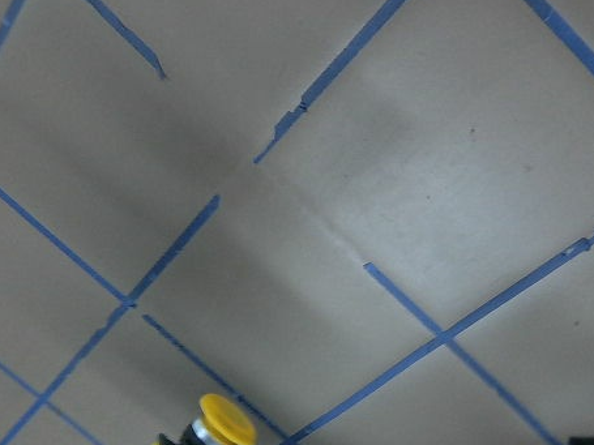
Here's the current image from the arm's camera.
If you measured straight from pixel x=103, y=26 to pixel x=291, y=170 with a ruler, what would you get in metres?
0.198

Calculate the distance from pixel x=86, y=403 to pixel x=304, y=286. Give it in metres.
0.366

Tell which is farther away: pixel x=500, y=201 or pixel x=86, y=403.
pixel x=86, y=403

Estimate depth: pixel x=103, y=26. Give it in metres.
0.527

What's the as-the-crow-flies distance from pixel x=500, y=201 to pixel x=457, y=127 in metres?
0.071

